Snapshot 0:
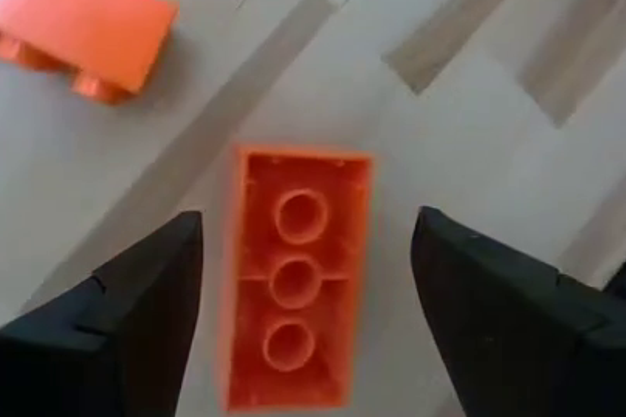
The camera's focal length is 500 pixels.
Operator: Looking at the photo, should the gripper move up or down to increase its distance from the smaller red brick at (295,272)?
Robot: Up.
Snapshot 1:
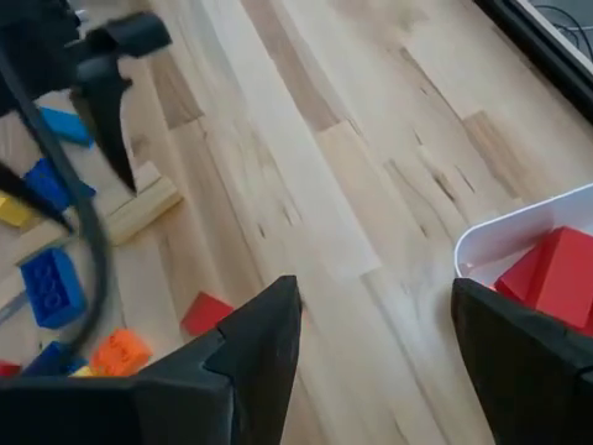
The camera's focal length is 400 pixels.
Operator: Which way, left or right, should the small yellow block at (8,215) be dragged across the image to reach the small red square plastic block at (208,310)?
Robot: Right.
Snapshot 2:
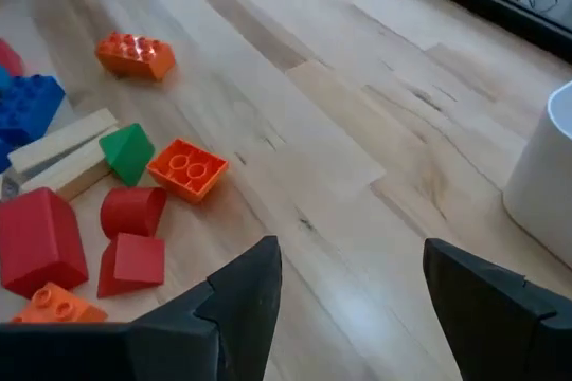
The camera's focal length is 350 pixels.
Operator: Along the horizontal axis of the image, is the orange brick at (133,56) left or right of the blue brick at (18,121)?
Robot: Right.
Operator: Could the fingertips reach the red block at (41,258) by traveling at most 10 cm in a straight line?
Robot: No.
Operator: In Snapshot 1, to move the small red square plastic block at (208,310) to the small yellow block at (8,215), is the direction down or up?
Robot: Up.
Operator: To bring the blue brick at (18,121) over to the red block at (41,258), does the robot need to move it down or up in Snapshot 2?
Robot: Down.
